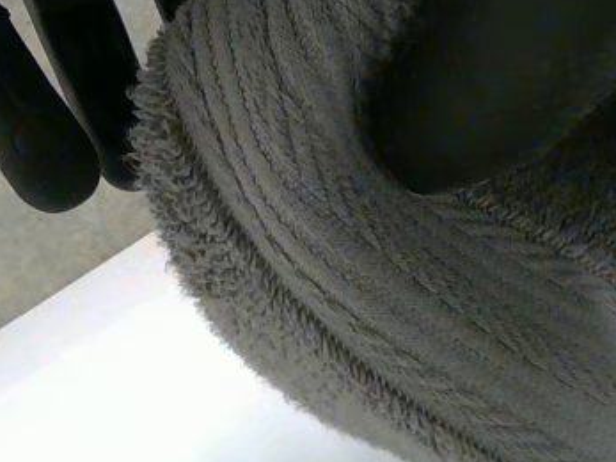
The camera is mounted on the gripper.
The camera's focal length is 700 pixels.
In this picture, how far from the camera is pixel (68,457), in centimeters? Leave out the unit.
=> 39.3
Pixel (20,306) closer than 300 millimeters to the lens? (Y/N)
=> N
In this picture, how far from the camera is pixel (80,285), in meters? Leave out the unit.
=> 0.631
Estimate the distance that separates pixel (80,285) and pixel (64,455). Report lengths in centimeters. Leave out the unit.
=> 25.8
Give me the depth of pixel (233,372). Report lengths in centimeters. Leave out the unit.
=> 39.2
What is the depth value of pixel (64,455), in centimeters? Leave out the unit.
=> 39.5
